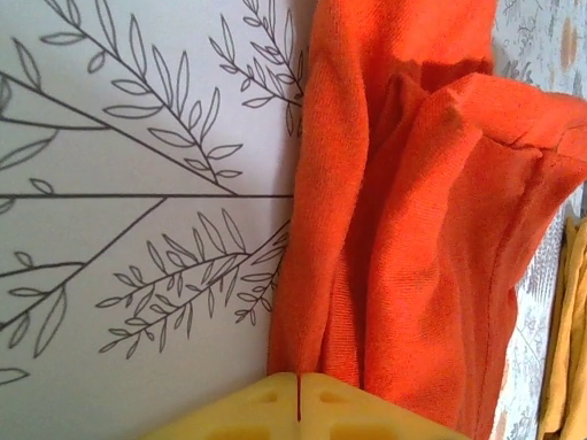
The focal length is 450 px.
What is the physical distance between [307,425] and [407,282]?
4.4cm

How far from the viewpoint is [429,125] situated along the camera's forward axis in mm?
96

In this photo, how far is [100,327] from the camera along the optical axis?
0.06 m

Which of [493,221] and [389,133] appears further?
[493,221]

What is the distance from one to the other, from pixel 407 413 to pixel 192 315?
0.130ft

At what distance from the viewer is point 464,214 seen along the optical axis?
147 millimetres

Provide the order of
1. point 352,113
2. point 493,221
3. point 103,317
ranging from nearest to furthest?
point 103,317
point 352,113
point 493,221

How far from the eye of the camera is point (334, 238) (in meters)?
0.09

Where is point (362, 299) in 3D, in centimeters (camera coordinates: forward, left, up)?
(10.0, -1.5, -1.8)

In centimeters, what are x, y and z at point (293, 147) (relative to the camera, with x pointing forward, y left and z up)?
(9.6, 0.0, 1.5)

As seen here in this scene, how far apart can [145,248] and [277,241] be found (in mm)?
32

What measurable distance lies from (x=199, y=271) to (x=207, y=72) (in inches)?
1.34

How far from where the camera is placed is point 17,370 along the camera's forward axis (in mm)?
55

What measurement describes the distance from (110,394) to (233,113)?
0.05 m

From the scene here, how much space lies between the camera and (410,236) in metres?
0.10

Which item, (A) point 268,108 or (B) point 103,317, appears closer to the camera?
(B) point 103,317

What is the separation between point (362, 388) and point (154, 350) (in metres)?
0.05

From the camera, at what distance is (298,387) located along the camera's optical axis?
83mm

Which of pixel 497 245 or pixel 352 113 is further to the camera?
pixel 497 245

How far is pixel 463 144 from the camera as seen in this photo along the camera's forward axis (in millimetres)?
92

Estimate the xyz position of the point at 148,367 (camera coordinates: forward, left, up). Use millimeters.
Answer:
(71, 23, -24)

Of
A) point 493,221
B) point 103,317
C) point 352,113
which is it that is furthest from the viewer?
point 493,221

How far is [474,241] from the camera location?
0.16m
